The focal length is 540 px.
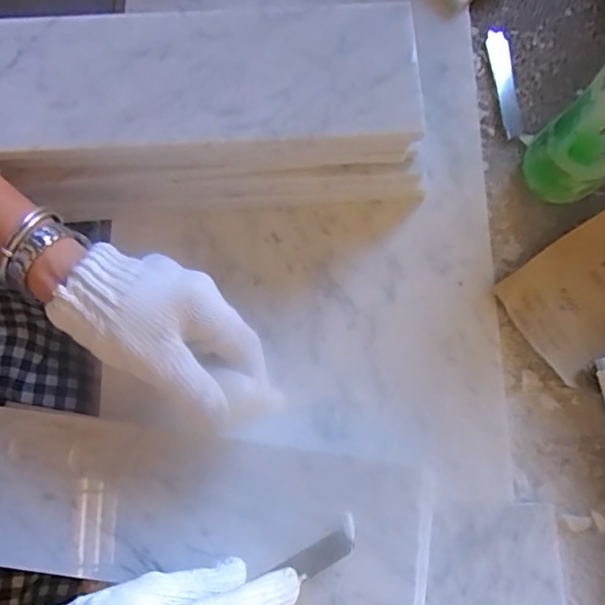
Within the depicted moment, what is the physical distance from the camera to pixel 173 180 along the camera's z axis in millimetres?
402

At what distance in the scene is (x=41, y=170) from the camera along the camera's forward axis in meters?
0.38

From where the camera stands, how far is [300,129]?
14.27 inches

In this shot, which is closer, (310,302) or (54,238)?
(54,238)

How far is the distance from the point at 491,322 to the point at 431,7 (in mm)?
279

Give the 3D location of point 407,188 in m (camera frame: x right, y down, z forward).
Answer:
(0.079, -0.085, 0.424)

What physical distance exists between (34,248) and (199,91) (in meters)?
0.15

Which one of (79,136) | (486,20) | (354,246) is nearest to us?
(79,136)

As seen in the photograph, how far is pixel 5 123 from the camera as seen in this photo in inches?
13.67

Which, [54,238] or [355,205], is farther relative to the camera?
[355,205]

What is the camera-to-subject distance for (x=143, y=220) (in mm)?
437

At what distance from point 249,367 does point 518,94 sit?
0.35 metres

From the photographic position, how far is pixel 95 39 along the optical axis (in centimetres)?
37.2

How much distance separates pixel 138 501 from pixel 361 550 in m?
0.15

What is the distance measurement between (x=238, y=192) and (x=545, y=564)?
350 mm

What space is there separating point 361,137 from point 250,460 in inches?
8.88

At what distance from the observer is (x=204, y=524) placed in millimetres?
345

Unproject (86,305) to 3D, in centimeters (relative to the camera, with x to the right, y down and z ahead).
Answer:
(-12.2, 0.2, 30.0)

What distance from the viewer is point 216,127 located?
35.8 cm

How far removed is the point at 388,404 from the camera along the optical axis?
1.339ft

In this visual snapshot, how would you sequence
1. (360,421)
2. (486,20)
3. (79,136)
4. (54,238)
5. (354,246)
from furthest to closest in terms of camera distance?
(486,20), (354,246), (360,421), (79,136), (54,238)

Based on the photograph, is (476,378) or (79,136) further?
(476,378)

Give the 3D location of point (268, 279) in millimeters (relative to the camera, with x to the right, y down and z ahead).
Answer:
(-27, -17, 429)
